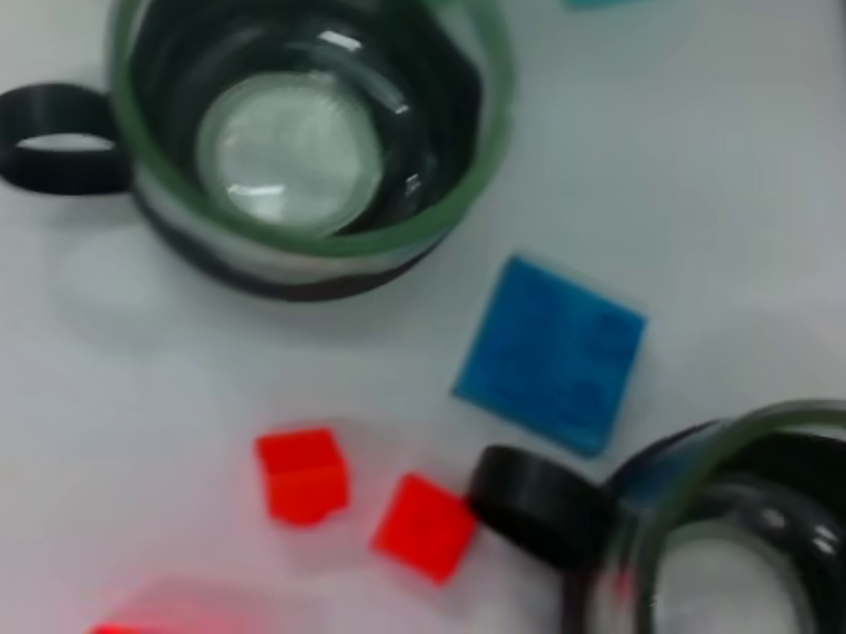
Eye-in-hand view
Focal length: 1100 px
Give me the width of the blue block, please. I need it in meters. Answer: ~0.032 m
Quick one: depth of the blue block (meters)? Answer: ~0.229 m
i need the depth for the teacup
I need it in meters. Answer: ~0.246 m
